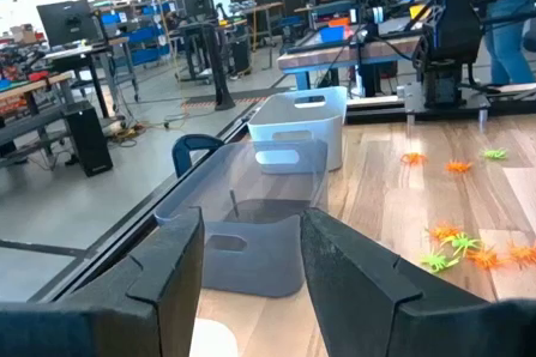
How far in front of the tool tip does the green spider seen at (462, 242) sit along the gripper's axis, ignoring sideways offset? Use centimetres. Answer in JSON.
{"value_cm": 22.1}

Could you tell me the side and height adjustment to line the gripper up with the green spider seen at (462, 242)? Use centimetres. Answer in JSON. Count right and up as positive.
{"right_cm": 21.8, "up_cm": -14.3}

